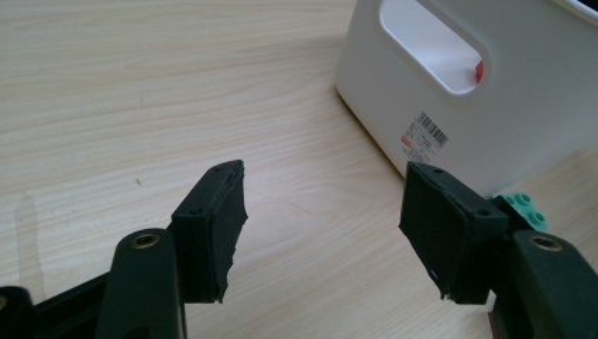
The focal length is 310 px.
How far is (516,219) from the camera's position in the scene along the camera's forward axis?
20.8 cm

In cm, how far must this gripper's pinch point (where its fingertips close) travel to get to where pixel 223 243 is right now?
4.7

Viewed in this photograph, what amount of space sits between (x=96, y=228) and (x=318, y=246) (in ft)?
0.436

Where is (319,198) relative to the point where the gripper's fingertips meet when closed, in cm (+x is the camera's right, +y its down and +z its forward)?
(0.5, 1.3, 10.7)

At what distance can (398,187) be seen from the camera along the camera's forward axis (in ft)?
0.790

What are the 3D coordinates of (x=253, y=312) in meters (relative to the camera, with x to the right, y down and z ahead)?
(-0.025, 0.079, 0.168)

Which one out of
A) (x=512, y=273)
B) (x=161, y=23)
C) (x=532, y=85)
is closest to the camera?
(x=512, y=273)

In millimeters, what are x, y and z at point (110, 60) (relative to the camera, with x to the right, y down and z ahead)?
(-160, -93, 258)

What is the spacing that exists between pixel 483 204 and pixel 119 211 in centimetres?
19.1

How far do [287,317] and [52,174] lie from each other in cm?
16.9

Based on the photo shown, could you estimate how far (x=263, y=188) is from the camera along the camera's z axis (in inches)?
8.47

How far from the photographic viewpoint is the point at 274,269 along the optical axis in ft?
0.605

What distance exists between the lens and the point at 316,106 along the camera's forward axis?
275 mm

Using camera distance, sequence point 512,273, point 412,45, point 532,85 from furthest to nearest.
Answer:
1. point 412,45
2. point 532,85
3. point 512,273

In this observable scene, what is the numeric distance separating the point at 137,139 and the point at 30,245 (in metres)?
0.087

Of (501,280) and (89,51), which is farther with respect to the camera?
(89,51)

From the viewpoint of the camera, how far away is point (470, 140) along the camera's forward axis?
0.177 metres

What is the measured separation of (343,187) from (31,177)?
20.2 cm

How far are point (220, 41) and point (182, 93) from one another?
0.084 m

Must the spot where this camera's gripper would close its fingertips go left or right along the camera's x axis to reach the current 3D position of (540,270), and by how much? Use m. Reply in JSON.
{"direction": "right", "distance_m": 0.035}

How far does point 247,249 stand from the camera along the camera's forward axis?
0.188m

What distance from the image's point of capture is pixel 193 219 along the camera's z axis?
0.227ft

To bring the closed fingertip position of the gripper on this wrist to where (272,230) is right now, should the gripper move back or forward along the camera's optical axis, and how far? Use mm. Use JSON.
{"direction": "forward", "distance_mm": 85}

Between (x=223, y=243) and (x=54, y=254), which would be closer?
(x=223, y=243)

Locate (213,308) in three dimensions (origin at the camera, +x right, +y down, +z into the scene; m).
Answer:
(-0.046, 0.075, 0.166)

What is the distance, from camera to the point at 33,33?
25.7 cm

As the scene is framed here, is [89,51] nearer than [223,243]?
No
